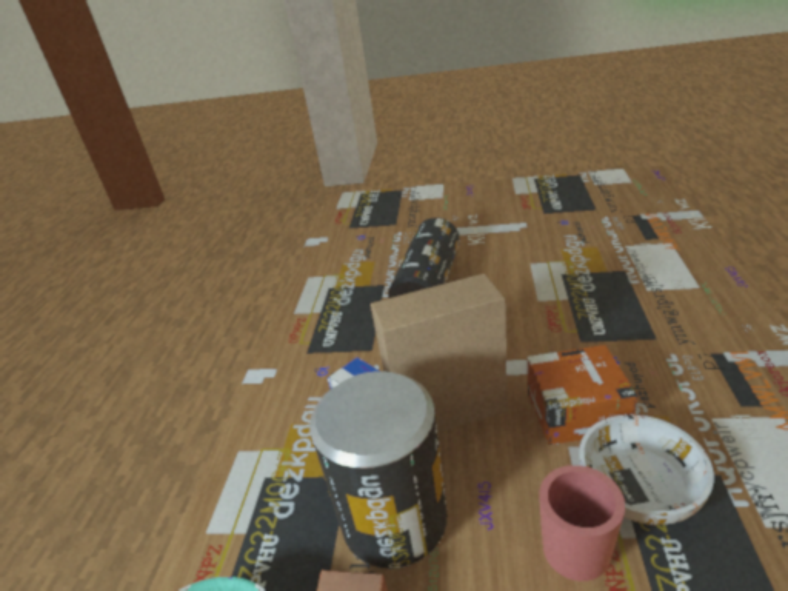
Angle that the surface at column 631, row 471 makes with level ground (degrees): 0
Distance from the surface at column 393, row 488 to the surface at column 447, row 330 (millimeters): 123
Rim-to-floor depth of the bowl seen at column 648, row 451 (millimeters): 22
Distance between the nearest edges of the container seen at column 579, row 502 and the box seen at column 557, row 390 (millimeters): 60
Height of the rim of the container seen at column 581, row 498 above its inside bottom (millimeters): 51
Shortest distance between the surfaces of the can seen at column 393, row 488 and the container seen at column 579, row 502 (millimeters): 60
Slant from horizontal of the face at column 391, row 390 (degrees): 0
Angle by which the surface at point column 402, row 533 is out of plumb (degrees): 0
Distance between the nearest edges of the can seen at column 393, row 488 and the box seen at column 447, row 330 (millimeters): 31
